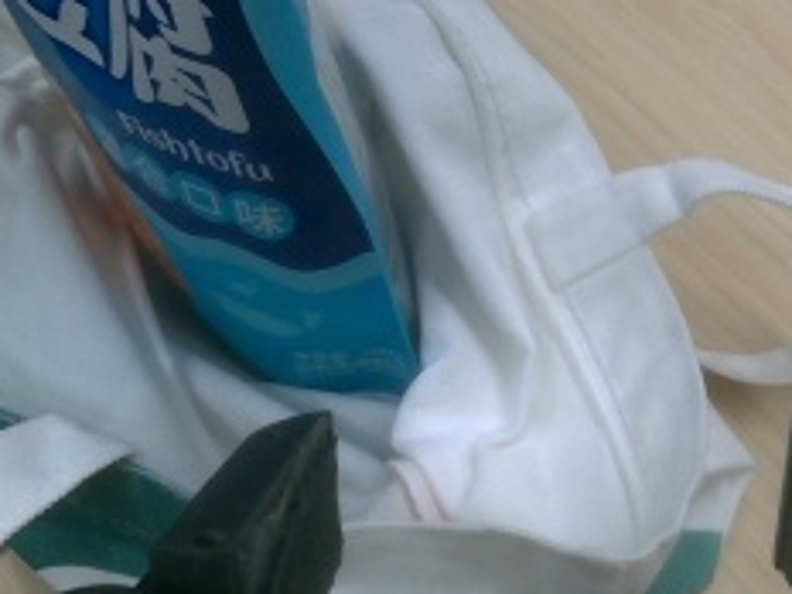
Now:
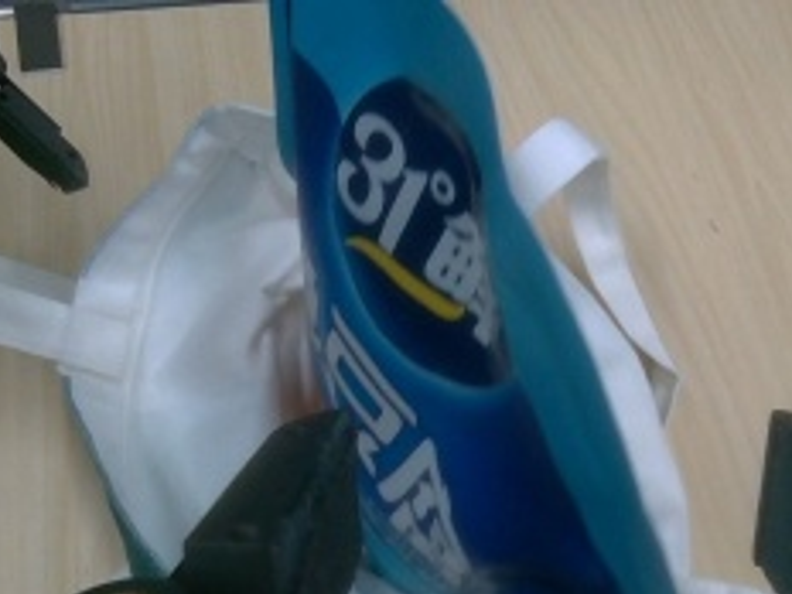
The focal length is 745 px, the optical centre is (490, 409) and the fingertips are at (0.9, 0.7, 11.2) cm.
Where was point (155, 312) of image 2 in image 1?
out of view
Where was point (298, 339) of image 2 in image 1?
[77, 147]
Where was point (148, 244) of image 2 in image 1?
out of view
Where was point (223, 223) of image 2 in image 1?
out of view
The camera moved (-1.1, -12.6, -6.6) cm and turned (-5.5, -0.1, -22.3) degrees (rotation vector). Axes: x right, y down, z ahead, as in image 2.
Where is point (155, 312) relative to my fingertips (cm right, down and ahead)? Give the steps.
Match in image 1: out of view, so can't triangulate
Estimated depth ~ 30.4 cm
Right of the camera = (x - centre x) * depth / focal length = (155 - 490) * 30.4 / 745 = -13.7 cm
Down from the camera = (y - centre y) * depth / focal length = (312 - 409) * 30.4 / 745 = -4.0 cm
Offset = (right, down, depth) - fingertips = (-13.7, -4.0, 30.4) - (0.9, 0.7, 11.2) = (-14.6, -4.7, 19.2) cm
Between the fingers? no
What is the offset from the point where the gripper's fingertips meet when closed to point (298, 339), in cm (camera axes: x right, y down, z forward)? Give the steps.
Match in image 1: (77, 147)
Lens distortion: small
Without the rotation = (77, 147) rotated by (5.5, 0.1, 22.3) degrees = (209, -81)
Disparity in y = -81 - 339 = -420 px
Pixels from centre = -81 - 409 = -490 px
Depth = (focal length * move down - pixels from centre * move ahead) / disparity = (745 * (-12.6) - (-490) * (-6.6)) / (-420) = (-9387 - 3234) / (-420) = -12621 / (-420) = 30.1 cm
Right of the camera = (x - centre x) * depth / focal length = (298 - 490) * 30.1 / 745 = -7.8 cm
Down from the camera = (y - centre y) * depth / focal length = (339 - 409) * 30.1 / 745 = -2.8 cm
Offset = (right, down, depth) - fingertips = (-7.8, -2.8, 30.1) - (0.9, 0.7, 11.2) = (-8.7, -3.5, 18.9) cm
Between the fingers? no
